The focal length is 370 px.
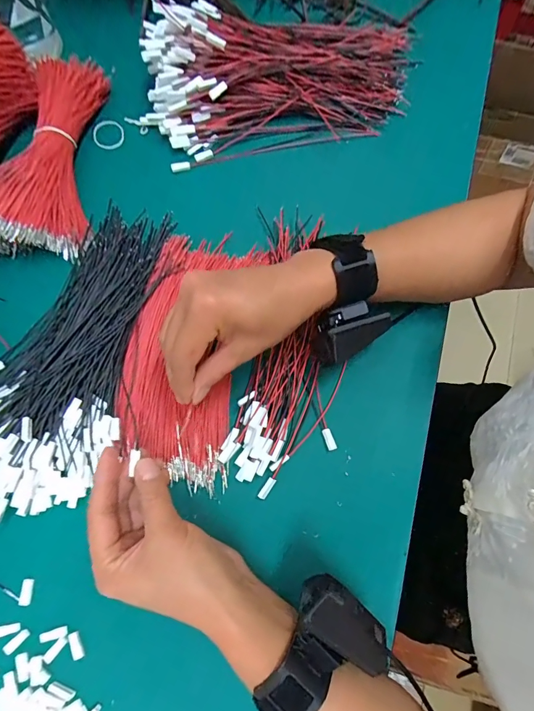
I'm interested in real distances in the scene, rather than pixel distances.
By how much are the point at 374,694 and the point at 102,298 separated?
15.52 inches

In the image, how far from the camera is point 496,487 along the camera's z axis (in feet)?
0.794

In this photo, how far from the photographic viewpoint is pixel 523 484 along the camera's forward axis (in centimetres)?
21.8

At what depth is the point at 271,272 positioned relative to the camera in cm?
28.3

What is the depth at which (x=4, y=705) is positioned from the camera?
10.18 inches

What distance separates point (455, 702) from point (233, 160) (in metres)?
0.851

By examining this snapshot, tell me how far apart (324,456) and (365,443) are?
3.9cm

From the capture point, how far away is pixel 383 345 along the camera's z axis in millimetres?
343

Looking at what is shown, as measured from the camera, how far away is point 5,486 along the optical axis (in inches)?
11.71

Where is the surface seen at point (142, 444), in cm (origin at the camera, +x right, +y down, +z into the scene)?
(-10.6, 8.3, 32.3)

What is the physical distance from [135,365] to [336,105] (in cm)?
34.6

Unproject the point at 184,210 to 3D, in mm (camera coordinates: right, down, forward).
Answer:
(-92, -160, 477)

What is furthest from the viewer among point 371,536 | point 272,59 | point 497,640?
point 272,59

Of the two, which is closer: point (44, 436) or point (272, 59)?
point (44, 436)

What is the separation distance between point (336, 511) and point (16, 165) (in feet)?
1.474

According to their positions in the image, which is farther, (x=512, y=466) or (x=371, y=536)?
(x=371, y=536)

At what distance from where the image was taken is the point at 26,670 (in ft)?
0.879

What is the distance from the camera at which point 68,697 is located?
0.260 meters

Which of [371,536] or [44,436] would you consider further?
[44,436]

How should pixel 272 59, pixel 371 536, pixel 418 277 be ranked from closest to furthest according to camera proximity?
pixel 371 536, pixel 418 277, pixel 272 59

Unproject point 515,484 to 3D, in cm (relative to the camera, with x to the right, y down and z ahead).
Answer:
(16.9, 8.9, 22.6)

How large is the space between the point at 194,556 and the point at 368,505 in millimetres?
152

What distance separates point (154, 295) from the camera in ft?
1.238
